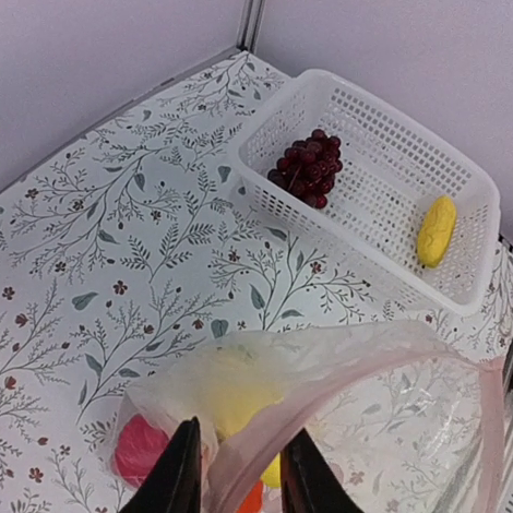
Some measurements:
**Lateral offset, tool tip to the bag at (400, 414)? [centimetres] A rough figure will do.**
The left-right offset of the bag at (400, 414) with respect to the end effector is 19 centimetres right.

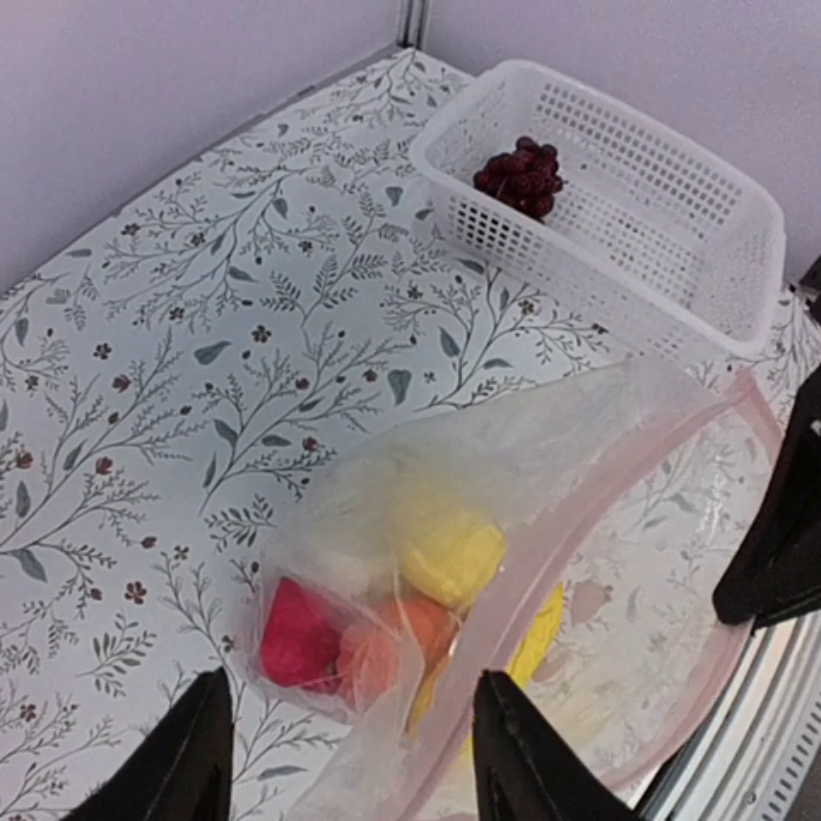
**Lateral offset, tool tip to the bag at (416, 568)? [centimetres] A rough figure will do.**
The left-right offset of the bag at (416, 568) with respect to the end effector is 3 centimetres right.

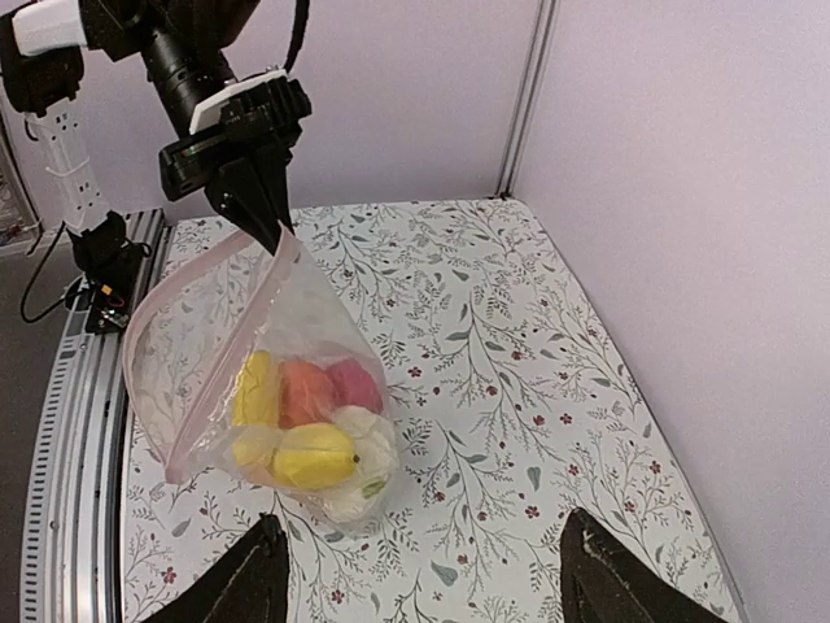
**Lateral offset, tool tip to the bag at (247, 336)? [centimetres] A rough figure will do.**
The left-right offset of the bag at (247, 336) with respect to the end effector is 10 centimetres left.

